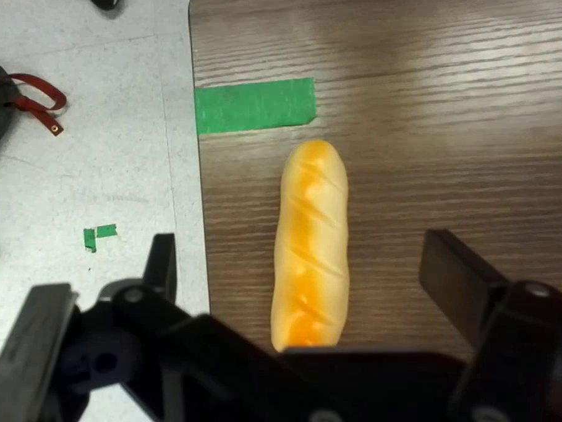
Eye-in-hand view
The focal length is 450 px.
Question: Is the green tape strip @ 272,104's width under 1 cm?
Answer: No

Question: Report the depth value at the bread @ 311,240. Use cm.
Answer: 19.5

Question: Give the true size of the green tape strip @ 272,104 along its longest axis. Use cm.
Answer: 6.2

